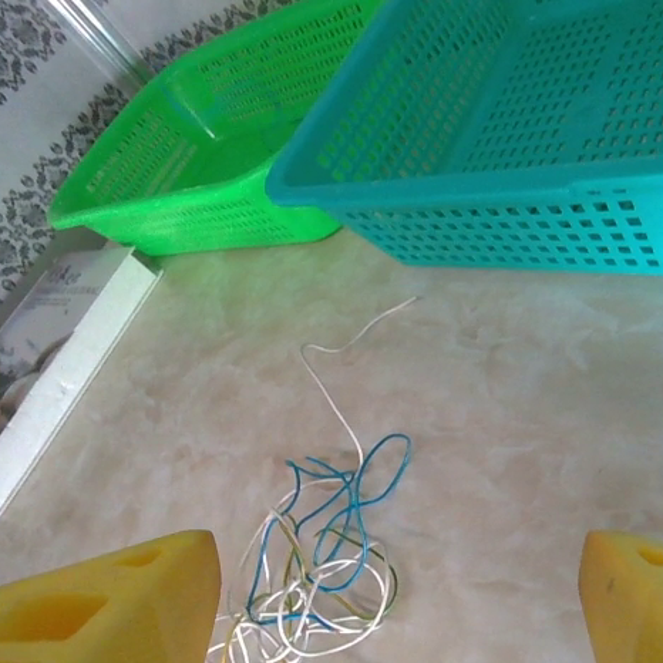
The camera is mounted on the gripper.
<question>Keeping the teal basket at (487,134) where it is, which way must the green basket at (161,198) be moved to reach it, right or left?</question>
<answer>right</answer>
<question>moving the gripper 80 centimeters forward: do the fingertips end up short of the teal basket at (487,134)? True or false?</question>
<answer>false</answer>
